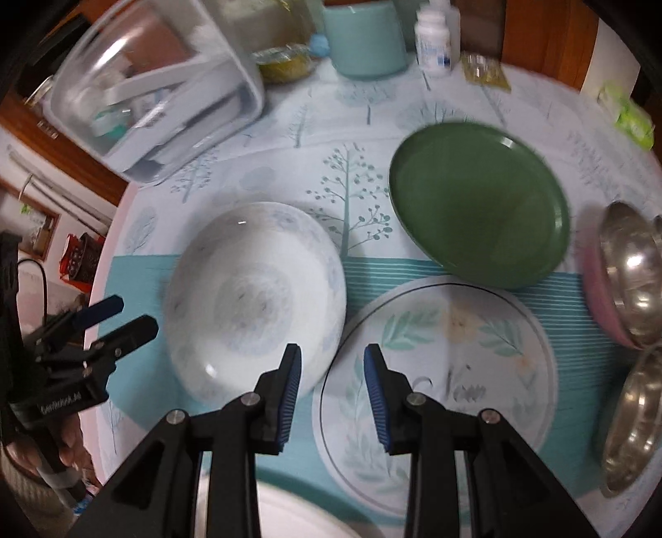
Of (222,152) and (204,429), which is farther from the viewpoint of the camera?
(222,152)

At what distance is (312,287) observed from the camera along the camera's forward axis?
19.5 cm

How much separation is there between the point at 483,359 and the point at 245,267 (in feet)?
0.698

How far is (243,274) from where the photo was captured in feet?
0.714

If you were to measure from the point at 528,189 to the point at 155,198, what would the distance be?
0.488 meters

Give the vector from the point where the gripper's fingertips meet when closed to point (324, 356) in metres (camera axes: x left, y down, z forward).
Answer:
(0.006, 0.012, 0.036)

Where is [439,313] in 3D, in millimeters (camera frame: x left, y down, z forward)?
(-80, 21, 176)

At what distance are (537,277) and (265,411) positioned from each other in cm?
19.6

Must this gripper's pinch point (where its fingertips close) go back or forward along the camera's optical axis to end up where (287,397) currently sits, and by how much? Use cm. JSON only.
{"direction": "back", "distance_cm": 4.7}

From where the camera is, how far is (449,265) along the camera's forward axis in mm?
166

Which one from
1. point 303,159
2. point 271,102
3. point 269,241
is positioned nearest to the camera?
point 269,241

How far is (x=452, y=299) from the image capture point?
6.94 inches

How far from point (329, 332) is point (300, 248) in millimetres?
75

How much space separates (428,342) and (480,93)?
0.328 m

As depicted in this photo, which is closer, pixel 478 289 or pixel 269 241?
pixel 478 289

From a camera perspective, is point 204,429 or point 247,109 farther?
point 247,109

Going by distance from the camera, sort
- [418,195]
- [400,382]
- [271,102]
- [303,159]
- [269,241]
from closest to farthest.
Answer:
[400,382], [418,195], [269,241], [303,159], [271,102]

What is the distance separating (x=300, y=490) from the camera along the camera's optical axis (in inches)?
6.33

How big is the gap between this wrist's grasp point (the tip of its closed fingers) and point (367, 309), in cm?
6.9

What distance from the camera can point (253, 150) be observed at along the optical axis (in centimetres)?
27.4

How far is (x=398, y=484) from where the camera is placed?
14.7cm

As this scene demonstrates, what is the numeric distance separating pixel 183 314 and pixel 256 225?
0.367ft

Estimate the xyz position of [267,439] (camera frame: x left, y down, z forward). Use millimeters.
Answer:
(19, 45, 62)

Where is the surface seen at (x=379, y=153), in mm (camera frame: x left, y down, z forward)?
(-48, -132, 227)

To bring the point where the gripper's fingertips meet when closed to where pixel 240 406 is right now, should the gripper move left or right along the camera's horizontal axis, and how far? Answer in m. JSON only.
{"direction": "left", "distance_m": 0.031}

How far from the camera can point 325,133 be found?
0.252 metres

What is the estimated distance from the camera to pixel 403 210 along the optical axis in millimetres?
190
